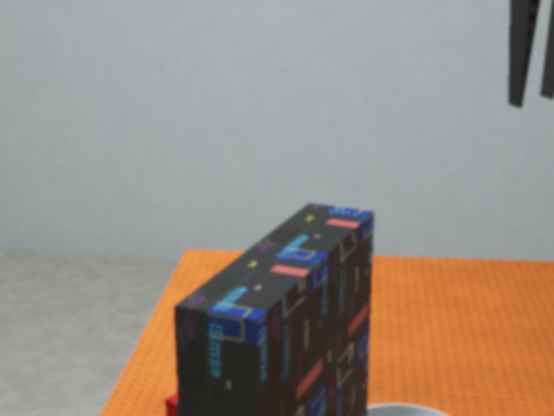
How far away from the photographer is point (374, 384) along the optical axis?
41.44 inches

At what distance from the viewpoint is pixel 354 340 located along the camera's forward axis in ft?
2.257

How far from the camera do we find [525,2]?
2.636ft

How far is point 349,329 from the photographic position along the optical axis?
674 millimetres

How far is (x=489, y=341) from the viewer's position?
3.774 ft
